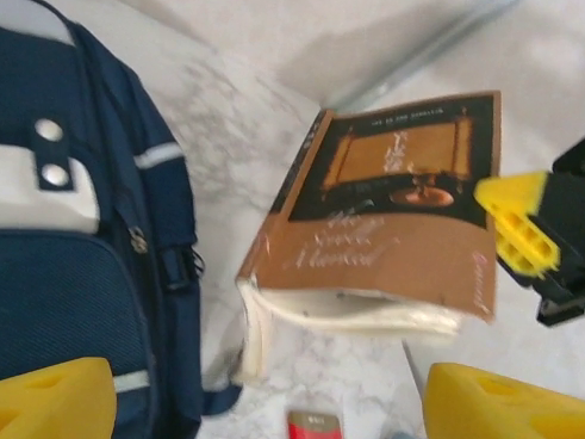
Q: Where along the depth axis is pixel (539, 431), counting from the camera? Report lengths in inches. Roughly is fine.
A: 3 inches.
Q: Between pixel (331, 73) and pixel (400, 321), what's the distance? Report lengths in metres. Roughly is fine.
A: 0.61 metres.
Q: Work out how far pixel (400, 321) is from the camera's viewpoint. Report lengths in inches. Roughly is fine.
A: 10 inches.
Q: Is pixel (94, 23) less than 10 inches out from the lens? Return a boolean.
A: False
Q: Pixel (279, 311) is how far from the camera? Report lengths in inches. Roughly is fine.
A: 11 inches.
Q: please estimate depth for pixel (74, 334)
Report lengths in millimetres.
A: 264 millimetres.
